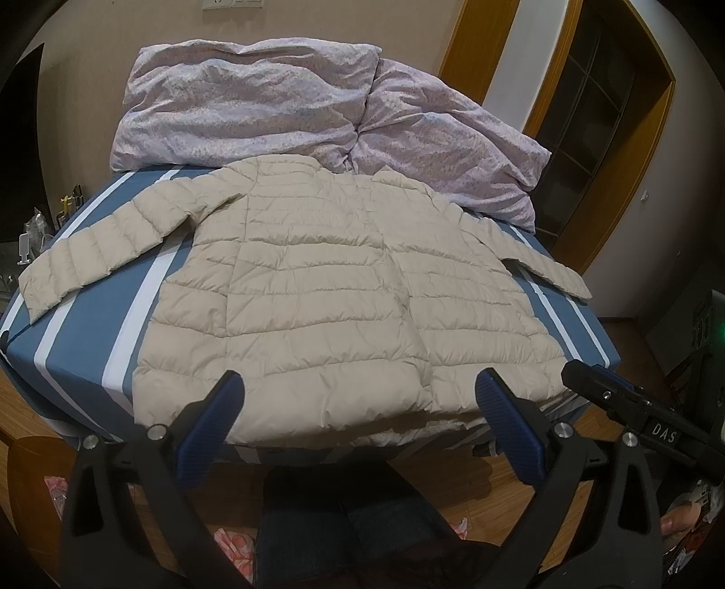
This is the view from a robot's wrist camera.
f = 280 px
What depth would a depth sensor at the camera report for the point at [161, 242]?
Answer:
33 cm
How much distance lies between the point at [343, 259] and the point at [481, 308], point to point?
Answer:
19 cm
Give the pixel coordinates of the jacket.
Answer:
[326, 290]
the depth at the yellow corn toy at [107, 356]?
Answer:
not in frame
